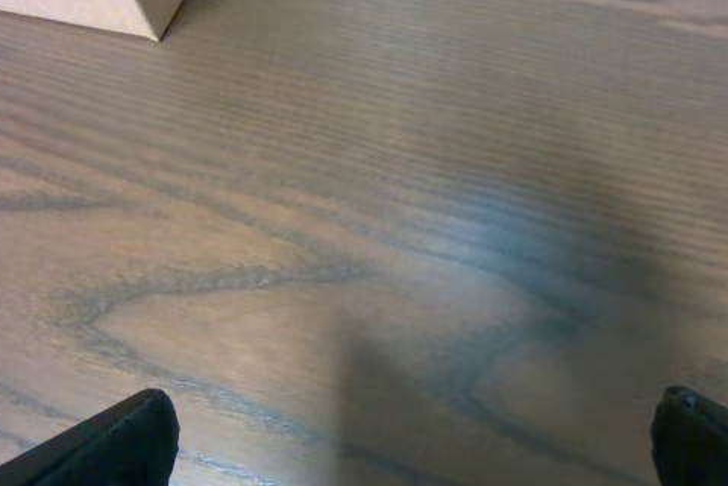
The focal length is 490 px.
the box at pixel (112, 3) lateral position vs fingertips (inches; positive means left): 5.3
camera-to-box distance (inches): 8.7
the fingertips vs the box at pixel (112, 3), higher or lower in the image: lower
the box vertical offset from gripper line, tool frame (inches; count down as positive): -3.1
